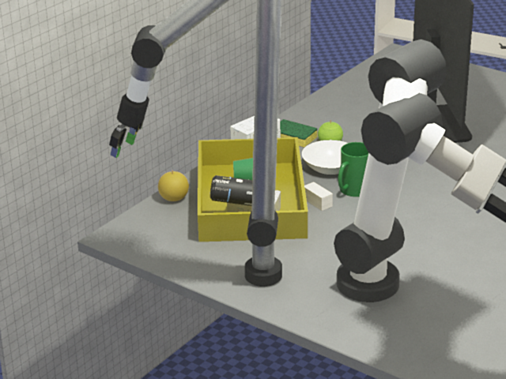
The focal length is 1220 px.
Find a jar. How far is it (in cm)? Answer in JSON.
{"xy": [232, 190], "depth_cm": 290.2}
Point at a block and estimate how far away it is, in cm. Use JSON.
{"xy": [318, 196], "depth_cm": 301.5}
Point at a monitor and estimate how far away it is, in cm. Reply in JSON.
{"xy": [455, 46], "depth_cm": 311.8}
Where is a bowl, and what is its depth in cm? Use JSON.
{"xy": [323, 156], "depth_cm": 324.7}
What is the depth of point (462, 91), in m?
3.082
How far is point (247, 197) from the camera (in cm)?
290.9
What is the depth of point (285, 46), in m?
4.017
